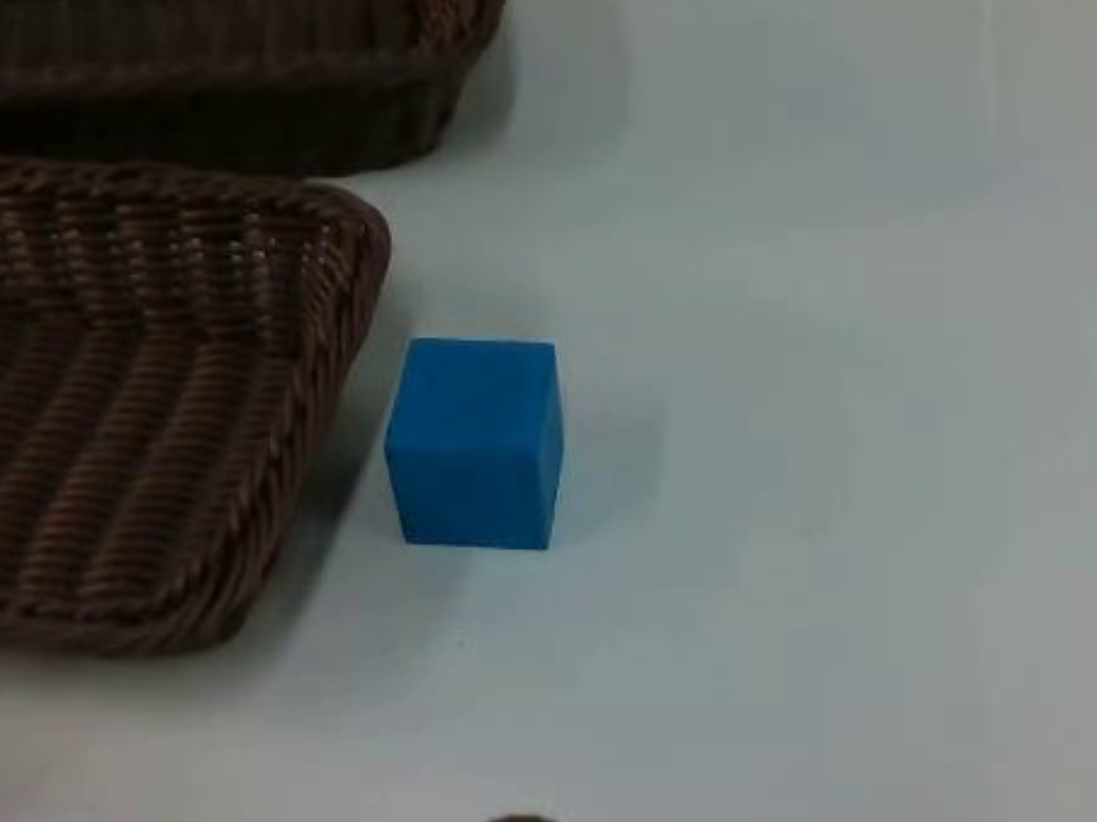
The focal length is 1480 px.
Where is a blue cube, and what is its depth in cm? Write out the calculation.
Position in the image: (473, 443)
Endpoints: (470, 545), (478, 339)
Apparent span = √((478 - 470)² + (545 - 339)²) = 206 px
Real span ≈ 6.9 cm
Distance from the camera = focal length × real span / apparent span = 1480 × 6.9 / 206 = 49.6 cm
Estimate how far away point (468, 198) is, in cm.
61.4
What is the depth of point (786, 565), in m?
0.49
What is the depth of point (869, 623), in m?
0.47
